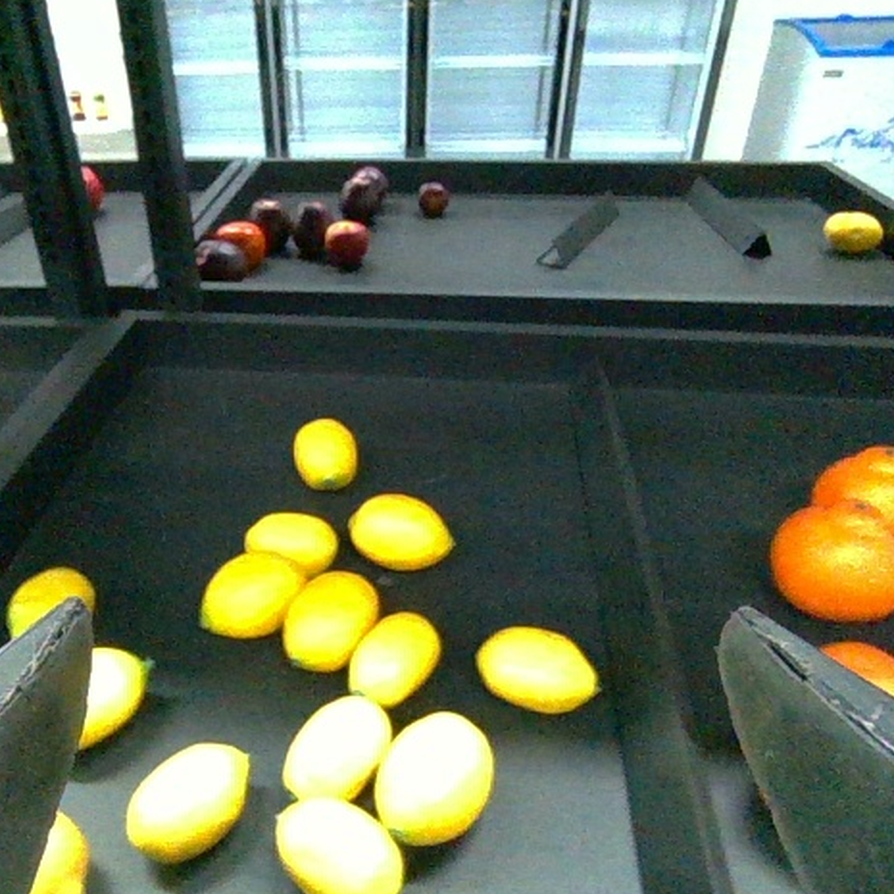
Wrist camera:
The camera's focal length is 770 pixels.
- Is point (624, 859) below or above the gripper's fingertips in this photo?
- Below
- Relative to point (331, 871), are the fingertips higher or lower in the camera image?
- Higher
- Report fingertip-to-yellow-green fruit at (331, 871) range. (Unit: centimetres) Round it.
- About 38 centimeters
